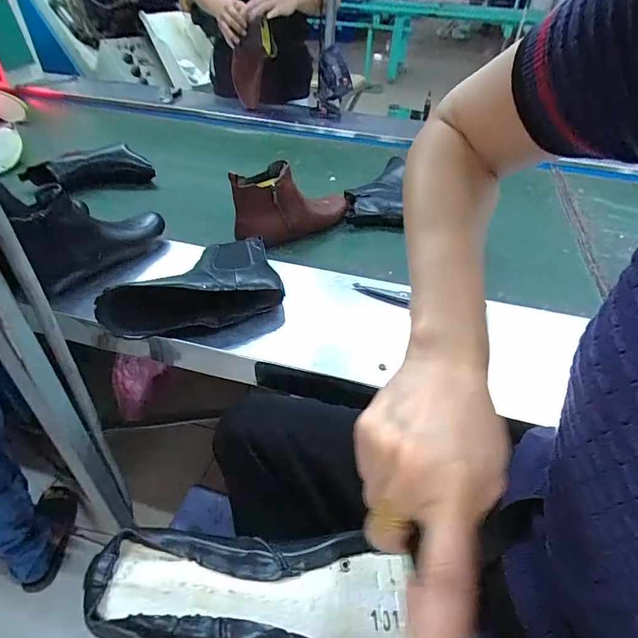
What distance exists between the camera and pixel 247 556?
0.264 meters

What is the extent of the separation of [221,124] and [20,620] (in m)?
1.452

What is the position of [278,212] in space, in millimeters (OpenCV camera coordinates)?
(-74, -197, 767)

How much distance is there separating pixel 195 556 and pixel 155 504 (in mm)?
1078

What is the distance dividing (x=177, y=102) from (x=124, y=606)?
153.9 cm

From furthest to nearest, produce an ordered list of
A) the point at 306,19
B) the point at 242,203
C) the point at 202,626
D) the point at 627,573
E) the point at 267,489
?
the point at 306,19 > the point at 242,203 > the point at 267,489 > the point at 202,626 > the point at 627,573

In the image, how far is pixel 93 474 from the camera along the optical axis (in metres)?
0.631

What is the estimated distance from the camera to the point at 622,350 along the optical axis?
0.180 m

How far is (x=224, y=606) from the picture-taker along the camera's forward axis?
0.793 feet

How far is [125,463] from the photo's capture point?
1.248 metres

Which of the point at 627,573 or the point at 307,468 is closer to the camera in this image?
the point at 627,573

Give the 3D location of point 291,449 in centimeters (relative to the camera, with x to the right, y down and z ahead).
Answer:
(-3.3, 15.5, 49.0)

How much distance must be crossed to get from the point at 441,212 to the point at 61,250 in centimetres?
59.4

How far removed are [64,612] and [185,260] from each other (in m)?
0.953

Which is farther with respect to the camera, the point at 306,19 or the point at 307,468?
the point at 306,19

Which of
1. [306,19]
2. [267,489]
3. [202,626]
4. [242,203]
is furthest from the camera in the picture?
[306,19]

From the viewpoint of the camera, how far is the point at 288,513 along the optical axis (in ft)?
1.565

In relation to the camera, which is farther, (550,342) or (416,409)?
(550,342)

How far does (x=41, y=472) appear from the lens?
3.878ft

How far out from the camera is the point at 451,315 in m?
0.250

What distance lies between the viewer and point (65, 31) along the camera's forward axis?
1.794m

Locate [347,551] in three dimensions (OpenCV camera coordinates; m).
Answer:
(0.018, 0.150, 0.266)

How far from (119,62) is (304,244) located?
62.51 inches
